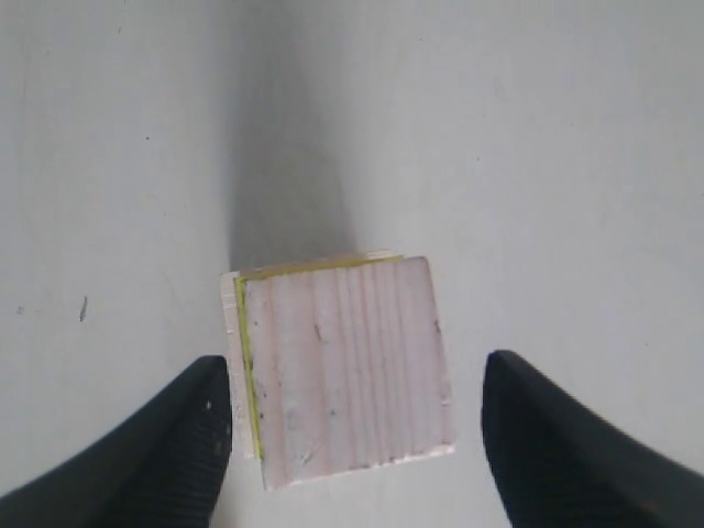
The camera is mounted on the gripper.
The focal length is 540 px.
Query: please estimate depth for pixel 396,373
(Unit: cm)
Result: I'd say 13.6cm.
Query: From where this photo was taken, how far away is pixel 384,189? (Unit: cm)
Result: Maybe 34.4cm.
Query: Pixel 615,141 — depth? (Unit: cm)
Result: Roughly 37.5cm.
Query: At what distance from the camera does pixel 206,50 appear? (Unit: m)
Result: Approximately 0.339m.
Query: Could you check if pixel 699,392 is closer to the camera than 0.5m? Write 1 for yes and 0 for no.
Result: 1
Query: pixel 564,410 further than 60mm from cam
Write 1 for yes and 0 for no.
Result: 1
